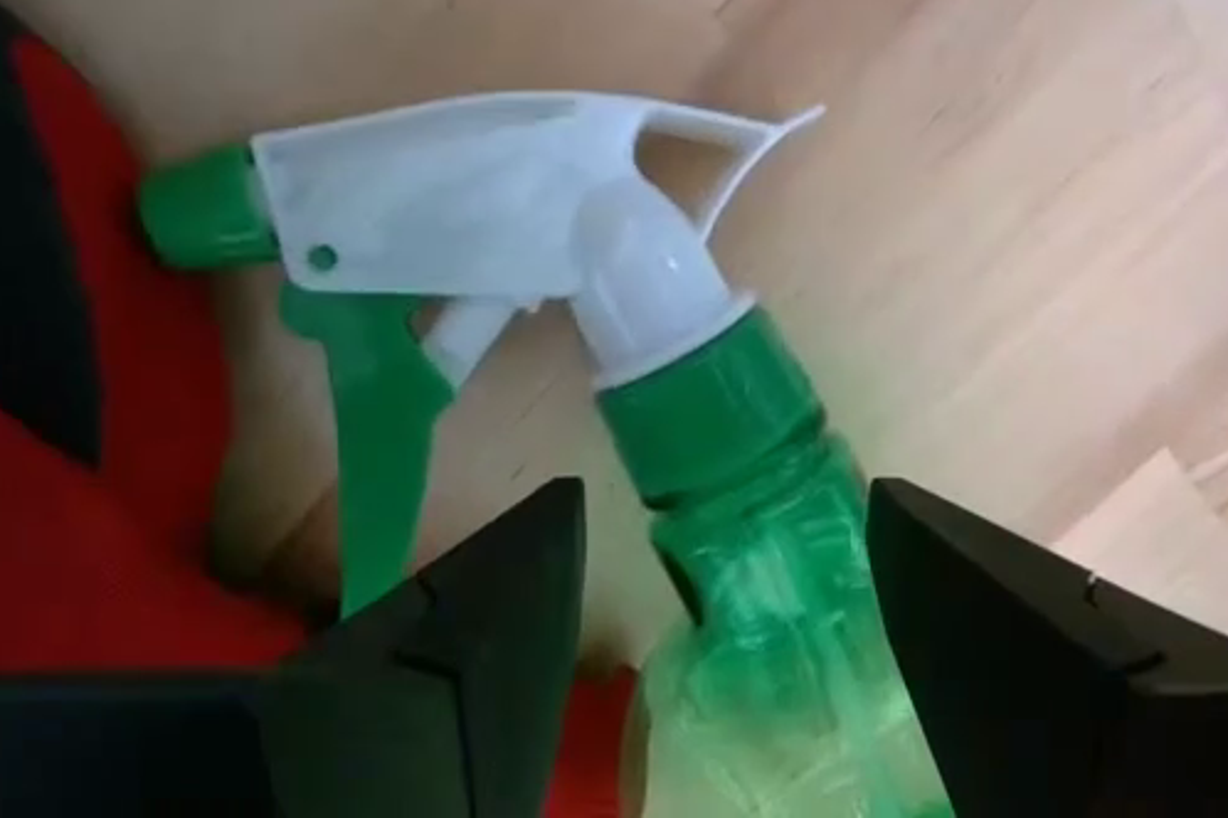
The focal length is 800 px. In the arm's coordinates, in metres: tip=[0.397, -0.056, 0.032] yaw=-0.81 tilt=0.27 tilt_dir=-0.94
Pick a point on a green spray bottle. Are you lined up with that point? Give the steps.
Green spray bottle: pixel (765, 585)
Going straight down, the gripper lands at: (733, 521)
Gap right in the picture ≈ 0.003 m
Gap up in the picture ≈ -0.007 m
Picture right, in the arm's axes = (cos(yaw), sin(yaw)) = (cos(-0.81), sin(-0.81)) = (0.689, -0.724)
Picture up, in the arm's axes = (-sin(yaw), cos(yaw)) = (0.724, 0.689)
Move = gap right × picture right + gap up × picture up = 0.003 × (0.689, -0.724) + (-0.007) × (0.724, 0.689) = (-0.003, -0.007) m
New position = tip + move = (0.397, -0.056) + (-0.003, -0.007) = (0.394, -0.063) m
Length of the move = √((-0.003)² + (-0.007)²) = 0.008 m
Lined up (within 0.02 m)? 0.008 < 0.02, so yes
